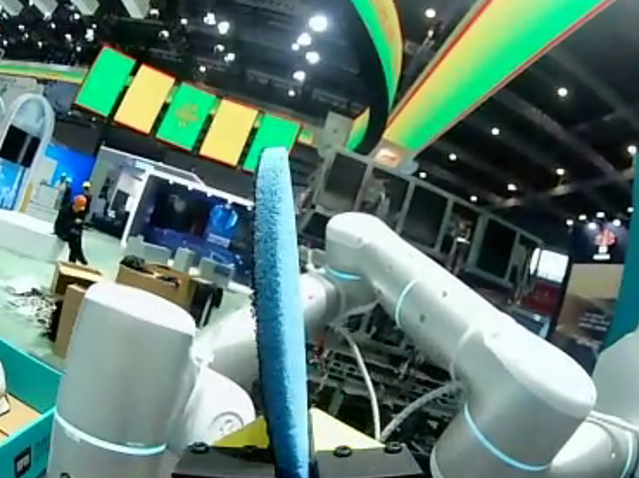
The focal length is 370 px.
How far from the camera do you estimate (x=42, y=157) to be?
4.758 metres

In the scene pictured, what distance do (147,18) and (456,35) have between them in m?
5.323

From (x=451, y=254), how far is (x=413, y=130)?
398.1 centimetres

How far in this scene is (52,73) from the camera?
5706 millimetres

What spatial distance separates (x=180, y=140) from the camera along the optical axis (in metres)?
6.556

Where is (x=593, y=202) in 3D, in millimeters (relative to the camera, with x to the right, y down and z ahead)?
(5632, -919, 5991)

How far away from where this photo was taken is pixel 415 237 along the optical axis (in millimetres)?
2381

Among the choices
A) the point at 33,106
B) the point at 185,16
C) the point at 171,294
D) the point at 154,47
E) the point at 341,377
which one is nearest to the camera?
the point at 341,377

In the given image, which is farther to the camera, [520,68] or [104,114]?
[104,114]

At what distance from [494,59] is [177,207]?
5608 mm

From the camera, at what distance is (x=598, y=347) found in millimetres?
5006

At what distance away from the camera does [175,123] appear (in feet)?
21.419

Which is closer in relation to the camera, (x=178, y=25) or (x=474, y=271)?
(x=474, y=271)

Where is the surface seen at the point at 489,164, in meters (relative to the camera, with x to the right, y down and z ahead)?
(3.489, -1.599, 6.887)

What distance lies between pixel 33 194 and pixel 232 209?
369.1cm

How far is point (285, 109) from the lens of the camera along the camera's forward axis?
23.597 feet

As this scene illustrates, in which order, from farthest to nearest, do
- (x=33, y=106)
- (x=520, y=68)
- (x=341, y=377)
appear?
1. (x=33, y=106)
2. (x=520, y=68)
3. (x=341, y=377)

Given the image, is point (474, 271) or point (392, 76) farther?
point (392, 76)

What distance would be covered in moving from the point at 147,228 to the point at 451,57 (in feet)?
18.551

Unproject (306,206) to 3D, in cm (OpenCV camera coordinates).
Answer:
(-8.5, -21.7, 240.4)

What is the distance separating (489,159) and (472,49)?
3.474m

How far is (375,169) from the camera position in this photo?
7.730 feet

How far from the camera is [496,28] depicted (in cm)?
327.2
